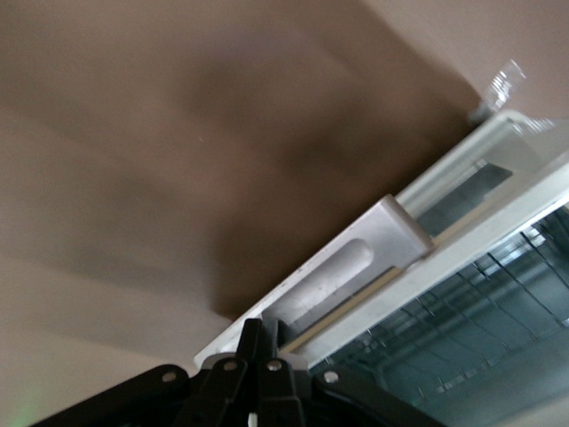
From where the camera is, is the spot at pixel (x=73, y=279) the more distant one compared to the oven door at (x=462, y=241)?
Yes.

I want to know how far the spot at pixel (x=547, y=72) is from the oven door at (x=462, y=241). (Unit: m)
0.179 m.

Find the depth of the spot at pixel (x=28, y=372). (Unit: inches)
15.1 in.

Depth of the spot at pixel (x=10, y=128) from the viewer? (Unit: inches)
8.5 in.

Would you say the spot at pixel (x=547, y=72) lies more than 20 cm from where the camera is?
Yes.

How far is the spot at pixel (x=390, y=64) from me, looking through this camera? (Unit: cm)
23.1 cm.

